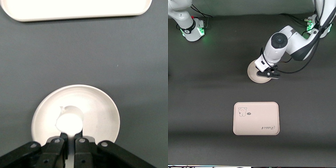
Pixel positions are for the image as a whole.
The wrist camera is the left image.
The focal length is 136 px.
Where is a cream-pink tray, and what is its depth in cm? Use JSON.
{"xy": [73, 8], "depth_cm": 27.7}
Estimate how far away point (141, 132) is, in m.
0.358
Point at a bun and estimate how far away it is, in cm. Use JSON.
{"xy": [69, 121], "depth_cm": 13.2}
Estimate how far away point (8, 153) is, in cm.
10.2
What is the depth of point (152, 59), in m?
0.324
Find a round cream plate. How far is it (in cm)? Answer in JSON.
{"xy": [103, 112], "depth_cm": 31.5}
